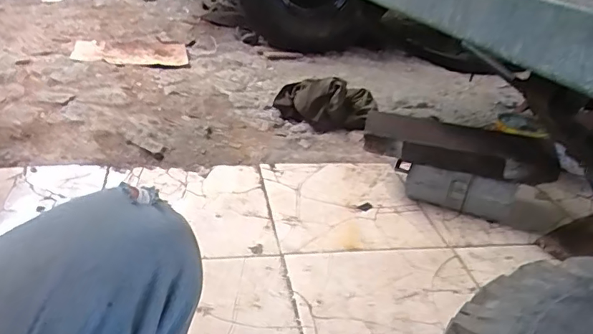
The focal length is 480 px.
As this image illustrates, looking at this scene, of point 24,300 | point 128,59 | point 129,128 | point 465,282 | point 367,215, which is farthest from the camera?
point 128,59

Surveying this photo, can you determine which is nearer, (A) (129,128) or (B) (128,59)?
(A) (129,128)

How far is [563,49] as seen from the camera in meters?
0.66

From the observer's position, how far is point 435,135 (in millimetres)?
1206

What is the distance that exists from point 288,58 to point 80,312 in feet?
7.12

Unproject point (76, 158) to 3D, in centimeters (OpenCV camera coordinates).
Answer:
(-58.8, -2.2, 129.7)

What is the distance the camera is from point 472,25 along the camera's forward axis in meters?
0.86

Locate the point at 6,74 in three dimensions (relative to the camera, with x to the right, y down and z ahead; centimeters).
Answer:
(-105.0, -33.4, 175.5)

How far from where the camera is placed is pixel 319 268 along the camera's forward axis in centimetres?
100.5

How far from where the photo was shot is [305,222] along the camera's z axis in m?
1.15

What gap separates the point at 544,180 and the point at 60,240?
117.1 cm

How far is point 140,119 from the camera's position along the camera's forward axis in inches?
60.27

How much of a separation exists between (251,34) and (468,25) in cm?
178.7

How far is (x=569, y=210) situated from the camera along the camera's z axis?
1.35 meters

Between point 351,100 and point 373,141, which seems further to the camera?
point 351,100

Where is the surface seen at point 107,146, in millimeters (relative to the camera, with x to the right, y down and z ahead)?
(-539, -58, 1378)

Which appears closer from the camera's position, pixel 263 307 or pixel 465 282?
pixel 263 307

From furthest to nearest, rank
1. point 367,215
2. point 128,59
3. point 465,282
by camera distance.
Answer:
point 128,59
point 367,215
point 465,282

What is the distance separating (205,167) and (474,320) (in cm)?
86.1

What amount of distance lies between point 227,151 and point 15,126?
0.63 meters

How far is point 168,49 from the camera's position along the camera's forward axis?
7.138 ft

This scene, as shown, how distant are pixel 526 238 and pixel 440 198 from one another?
0.22 m

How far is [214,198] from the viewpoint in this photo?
1.23m
